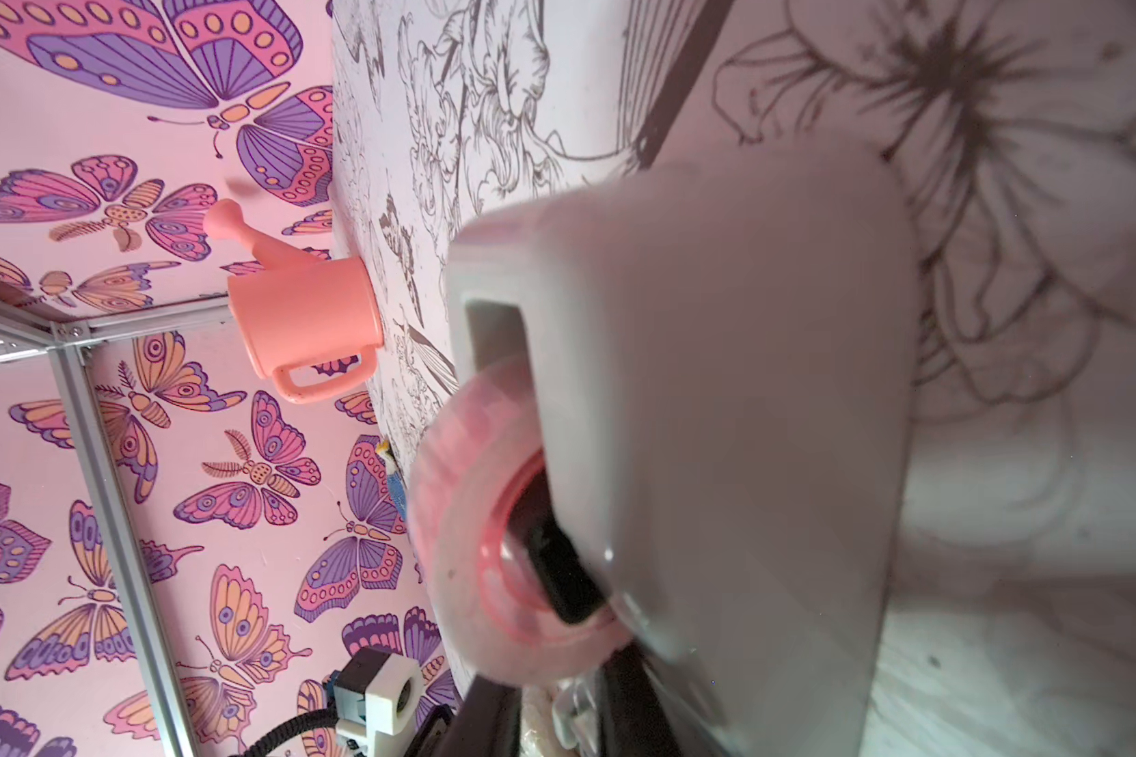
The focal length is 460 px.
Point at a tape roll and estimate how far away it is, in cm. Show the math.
Pixel: (497, 645)
Opposite edges: (448, 401), (553, 681)
Apparent size = √((553 − 448)² + (681 − 401)²) = 299 px
Physical size ≈ 4.4 cm
Depth = focal length × physical size ÷ apparent size = 460 × 4.4 ÷ 299 = 6.8 cm
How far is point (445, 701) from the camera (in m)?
0.868
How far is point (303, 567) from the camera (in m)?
0.791
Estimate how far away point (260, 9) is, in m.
0.296
